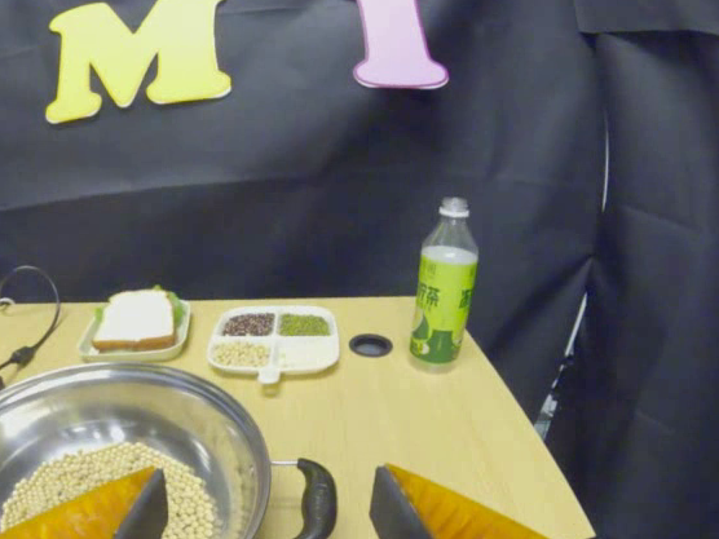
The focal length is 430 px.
### How far does the camera sit from the pot at pixel (91, 462)?
About 253 mm

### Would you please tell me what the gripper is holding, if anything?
The gripper doesn't appear to be holding anything.

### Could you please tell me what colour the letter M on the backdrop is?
Yellow.

### How far is the bottle at pixel (445, 287) to the sandwich plate at pixel (136, 323)?
About 380 mm

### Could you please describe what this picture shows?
A robot gripper's two orange-and-black fingers reach over a light wooden table holding a metal pan of pale beans, a sandwich on a small dish, a divided tray of beans and grains, and a bottle, with a dark cloth behind.

### Of the bottle at pixel (445, 287) and the snack tray at pixel (276, 339), which has the smaller depth?
The bottle

